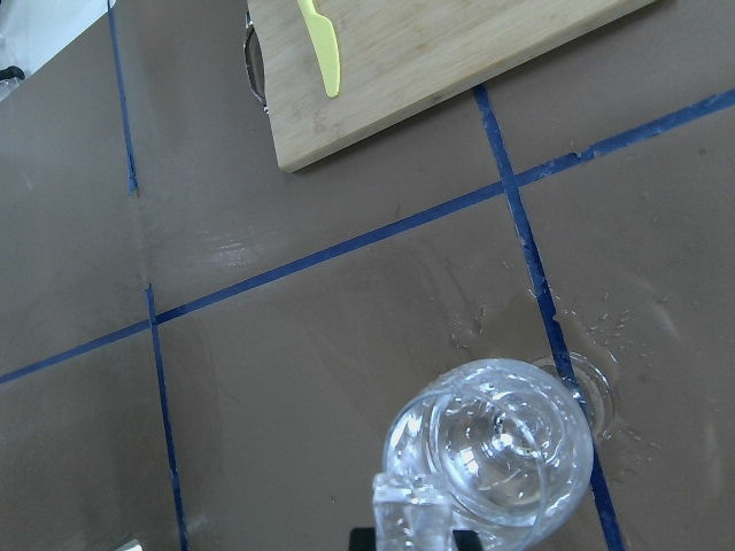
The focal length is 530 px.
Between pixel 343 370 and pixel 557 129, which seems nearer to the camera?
pixel 557 129

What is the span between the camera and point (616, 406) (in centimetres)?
34.7

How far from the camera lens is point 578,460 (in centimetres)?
21.9

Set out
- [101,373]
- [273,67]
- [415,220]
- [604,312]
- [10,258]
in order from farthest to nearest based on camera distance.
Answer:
[10,258], [101,373], [273,67], [415,220], [604,312]

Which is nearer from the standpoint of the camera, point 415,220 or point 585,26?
point 585,26

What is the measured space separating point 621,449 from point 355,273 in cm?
23.7

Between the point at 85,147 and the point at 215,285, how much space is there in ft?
0.957

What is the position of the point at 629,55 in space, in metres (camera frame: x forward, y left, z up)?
(0.359, -0.177, 0.148)

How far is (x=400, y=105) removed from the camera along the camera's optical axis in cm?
42.5

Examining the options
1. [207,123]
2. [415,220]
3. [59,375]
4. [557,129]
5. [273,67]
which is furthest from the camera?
[59,375]

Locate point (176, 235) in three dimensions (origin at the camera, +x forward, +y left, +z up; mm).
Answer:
(569, 206, 41)

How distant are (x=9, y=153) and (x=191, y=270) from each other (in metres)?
0.422

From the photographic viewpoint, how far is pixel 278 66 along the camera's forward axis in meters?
0.492

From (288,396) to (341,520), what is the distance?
11.3cm

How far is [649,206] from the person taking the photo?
0.347 m

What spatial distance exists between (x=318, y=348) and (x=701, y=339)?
287 millimetres

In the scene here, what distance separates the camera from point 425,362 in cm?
41.6

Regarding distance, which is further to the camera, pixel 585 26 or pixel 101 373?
pixel 101 373

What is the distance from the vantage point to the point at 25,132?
0.738 meters

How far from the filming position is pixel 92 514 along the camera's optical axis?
605 mm

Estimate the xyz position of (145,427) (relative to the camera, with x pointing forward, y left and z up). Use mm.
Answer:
(571, 241, -166)

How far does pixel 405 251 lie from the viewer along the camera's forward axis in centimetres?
43.2

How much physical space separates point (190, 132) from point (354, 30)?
0.222 metres
